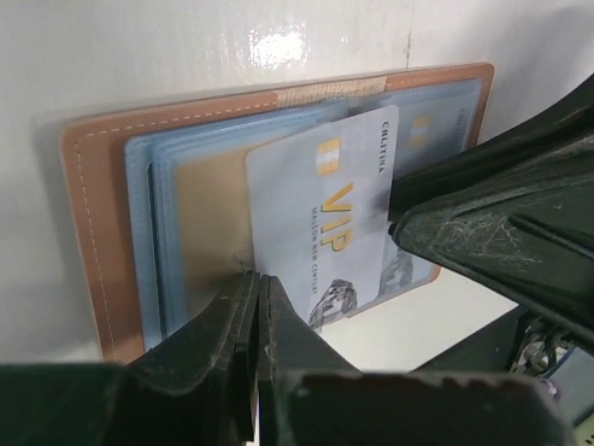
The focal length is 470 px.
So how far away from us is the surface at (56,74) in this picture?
3.9 inches
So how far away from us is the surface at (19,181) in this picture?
4.2 inches
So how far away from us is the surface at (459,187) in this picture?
6.7 inches
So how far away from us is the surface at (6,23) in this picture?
3.6 inches
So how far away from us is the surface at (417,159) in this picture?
7.1 inches
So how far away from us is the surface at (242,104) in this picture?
5.1 inches
